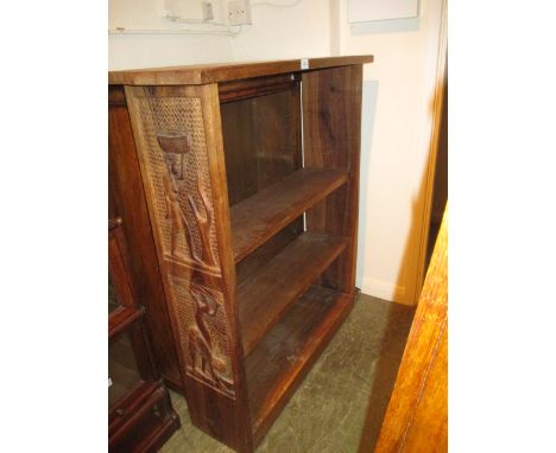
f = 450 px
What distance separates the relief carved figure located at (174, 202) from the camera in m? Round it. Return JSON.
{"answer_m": 1.3}
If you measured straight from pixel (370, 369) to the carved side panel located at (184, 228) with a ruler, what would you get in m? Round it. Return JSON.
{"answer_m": 1.1}
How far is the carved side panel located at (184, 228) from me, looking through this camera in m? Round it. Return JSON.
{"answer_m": 1.4}
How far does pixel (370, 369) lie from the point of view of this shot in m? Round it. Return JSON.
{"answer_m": 2.0}
